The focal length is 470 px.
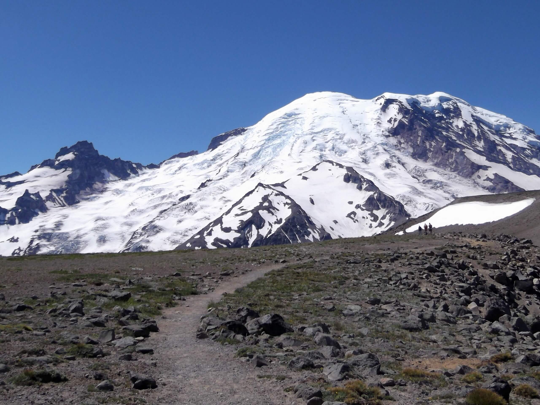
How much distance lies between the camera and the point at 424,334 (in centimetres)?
1933

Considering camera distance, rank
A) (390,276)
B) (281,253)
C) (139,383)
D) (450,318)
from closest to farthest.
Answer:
(139,383)
(450,318)
(390,276)
(281,253)

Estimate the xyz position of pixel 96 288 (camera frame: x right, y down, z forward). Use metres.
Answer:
(-9.75, 4.81, 26.42)

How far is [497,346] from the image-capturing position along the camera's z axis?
59.0 ft

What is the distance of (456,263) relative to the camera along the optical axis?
38750 millimetres

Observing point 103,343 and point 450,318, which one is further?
point 450,318

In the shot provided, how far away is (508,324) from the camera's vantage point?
897 inches

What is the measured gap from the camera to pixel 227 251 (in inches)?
2219

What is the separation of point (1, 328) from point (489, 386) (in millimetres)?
15277

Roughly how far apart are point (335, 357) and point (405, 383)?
103 inches

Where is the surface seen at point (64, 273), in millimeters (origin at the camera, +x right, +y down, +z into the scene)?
(-14333, 4974, 32750)

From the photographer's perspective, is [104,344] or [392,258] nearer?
[104,344]

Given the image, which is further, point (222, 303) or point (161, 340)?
point (222, 303)

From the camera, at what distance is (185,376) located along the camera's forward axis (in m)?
13.4

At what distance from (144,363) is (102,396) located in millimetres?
2792

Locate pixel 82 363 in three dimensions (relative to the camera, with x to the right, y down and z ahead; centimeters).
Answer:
(-542, 464, 1358)

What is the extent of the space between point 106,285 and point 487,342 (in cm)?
2051

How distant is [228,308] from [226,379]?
8.47 m

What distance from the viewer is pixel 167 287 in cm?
2784

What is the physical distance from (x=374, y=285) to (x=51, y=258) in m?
37.1

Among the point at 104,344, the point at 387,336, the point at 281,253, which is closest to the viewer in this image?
the point at 104,344

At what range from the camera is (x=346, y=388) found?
1230 centimetres

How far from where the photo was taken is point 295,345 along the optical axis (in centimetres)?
1683
